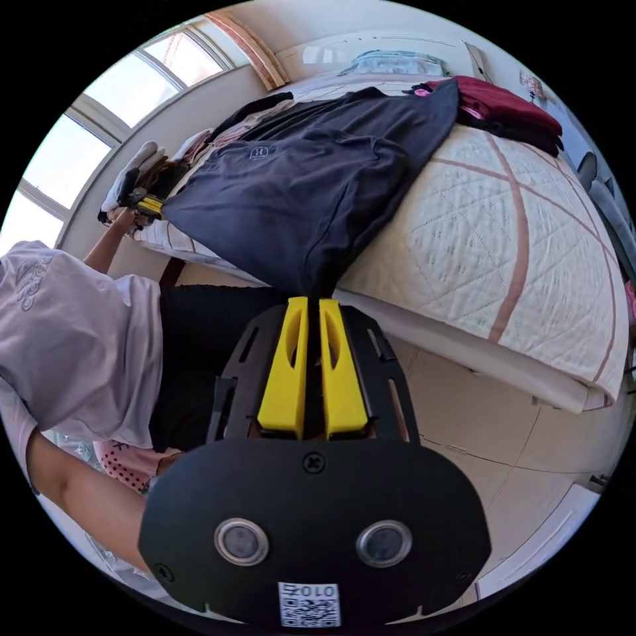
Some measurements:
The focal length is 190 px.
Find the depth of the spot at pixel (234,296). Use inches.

Depth: 13.2 inches.

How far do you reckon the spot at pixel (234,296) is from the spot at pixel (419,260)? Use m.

Best guess: 0.313 meters.

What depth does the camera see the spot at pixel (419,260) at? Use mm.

The depth is 156 millimeters.

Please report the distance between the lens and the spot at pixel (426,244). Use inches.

5.8 inches.

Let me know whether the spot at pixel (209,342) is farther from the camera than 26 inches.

No

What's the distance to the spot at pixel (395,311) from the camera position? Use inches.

Depth: 8.6 inches.

